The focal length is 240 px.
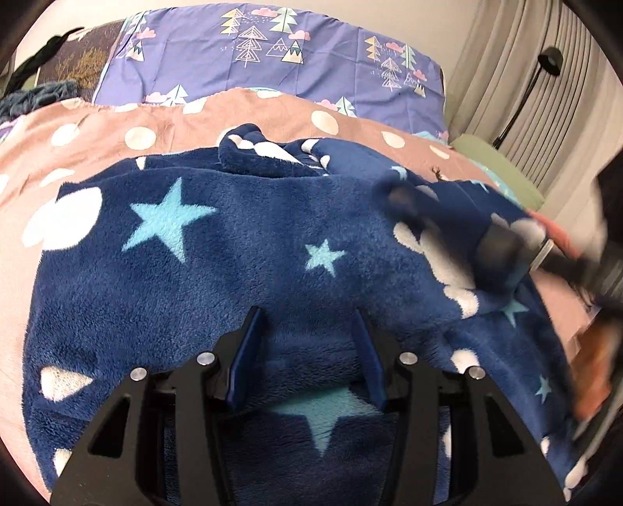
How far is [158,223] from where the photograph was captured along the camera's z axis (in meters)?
0.11

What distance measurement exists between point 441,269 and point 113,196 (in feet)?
0.71

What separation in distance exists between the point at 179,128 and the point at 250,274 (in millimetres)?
475

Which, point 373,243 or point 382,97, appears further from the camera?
point 382,97

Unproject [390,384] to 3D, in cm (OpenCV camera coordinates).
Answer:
(2.7, 4.3, 6.7)

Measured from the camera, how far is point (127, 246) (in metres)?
0.10

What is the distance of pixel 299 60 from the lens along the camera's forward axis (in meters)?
0.66

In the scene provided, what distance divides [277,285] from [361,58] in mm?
1038

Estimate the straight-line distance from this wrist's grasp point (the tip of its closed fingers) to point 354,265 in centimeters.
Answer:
3.8

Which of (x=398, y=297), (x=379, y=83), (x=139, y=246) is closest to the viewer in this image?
(x=139, y=246)

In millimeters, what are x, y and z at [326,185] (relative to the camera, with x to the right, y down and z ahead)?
(13, -49, 166)

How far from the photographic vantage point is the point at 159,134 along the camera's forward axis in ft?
1.24

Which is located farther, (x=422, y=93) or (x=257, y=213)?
(x=422, y=93)

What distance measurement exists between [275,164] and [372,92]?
2.901 feet

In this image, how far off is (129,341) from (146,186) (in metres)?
0.09

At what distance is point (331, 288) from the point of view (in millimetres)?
123

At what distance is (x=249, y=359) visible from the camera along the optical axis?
8.5 centimetres

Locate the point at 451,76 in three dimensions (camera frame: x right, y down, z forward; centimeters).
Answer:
(90.4, -112.4, 99.7)

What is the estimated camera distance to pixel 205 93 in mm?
605

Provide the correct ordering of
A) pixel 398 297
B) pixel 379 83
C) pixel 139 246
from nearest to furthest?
1. pixel 139 246
2. pixel 398 297
3. pixel 379 83

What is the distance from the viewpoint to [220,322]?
100 millimetres

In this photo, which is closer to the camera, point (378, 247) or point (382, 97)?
point (378, 247)

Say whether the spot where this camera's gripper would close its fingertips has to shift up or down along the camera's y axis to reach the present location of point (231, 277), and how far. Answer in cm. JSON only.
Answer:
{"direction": "up", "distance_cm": 2.3}

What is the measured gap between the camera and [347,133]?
1.576 ft

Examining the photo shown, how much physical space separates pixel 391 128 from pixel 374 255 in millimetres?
620

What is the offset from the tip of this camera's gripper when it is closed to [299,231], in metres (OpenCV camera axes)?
(-0.005, -0.048, 0.010)

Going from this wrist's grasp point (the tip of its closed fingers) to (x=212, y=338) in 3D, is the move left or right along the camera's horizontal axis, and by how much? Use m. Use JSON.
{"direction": "left", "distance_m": 0.042}
